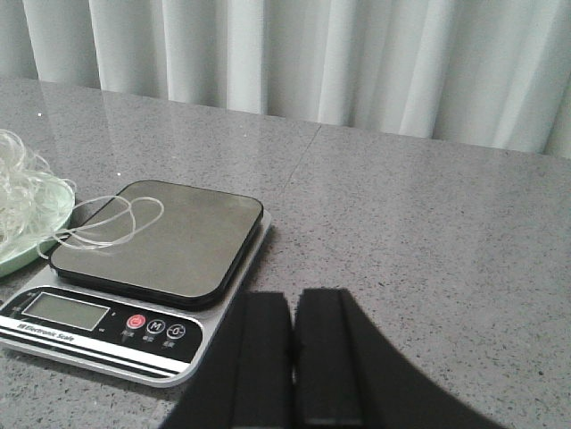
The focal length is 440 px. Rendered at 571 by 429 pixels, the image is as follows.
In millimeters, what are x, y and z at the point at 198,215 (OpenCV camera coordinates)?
(-74, 10, 387)

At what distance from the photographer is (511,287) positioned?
389 millimetres

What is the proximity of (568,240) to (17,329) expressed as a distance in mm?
498

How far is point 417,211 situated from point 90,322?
0.343 meters

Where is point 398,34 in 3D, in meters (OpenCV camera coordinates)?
(0.169, -0.248, 0.647)

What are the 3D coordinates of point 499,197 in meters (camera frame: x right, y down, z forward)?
(0.256, -0.007, 0.524)

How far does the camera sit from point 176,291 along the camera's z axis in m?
0.309

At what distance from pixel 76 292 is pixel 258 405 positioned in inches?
11.40

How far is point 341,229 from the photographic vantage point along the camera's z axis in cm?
44.9

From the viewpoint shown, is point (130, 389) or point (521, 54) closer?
point (130, 389)

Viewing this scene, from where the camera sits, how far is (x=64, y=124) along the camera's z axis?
61.0 centimetres

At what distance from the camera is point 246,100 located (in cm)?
73.7

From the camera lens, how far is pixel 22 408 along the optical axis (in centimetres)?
27.0

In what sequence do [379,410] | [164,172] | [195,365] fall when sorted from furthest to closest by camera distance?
[164,172] → [195,365] → [379,410]

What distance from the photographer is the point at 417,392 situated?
0.070 metres

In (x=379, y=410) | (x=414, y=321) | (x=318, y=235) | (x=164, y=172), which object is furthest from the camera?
(x=164, y=172)

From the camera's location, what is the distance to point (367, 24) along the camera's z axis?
65.0 centimetres

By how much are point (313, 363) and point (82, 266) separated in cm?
28.7

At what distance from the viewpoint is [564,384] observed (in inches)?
12.06

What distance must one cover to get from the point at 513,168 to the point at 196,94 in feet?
1.652

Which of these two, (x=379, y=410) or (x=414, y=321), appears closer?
(x=379, y=410)

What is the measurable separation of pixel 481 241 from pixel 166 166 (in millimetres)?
362

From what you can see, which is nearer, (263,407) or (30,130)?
(263,407)
